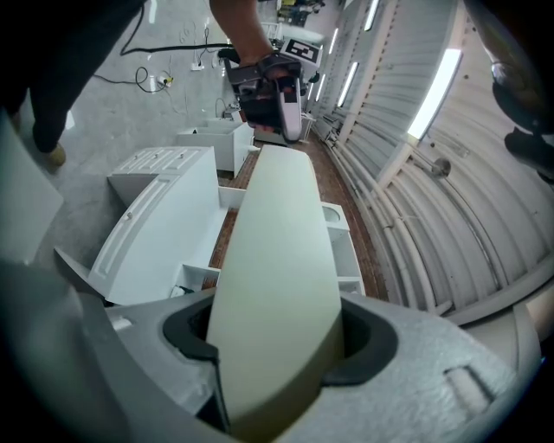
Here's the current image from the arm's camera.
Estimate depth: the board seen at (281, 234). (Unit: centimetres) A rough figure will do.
10 centimetres from the camera.
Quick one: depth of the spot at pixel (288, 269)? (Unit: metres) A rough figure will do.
About 0.08 metres.
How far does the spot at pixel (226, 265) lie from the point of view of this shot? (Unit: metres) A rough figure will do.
It's 0.08 metres away.
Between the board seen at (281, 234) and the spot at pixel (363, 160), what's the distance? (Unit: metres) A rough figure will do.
Around 3.32 metres.
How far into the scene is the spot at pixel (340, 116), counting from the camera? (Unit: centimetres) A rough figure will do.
Roughly 348 centimetres from the viewpoint.
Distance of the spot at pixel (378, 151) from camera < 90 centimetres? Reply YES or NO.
NO
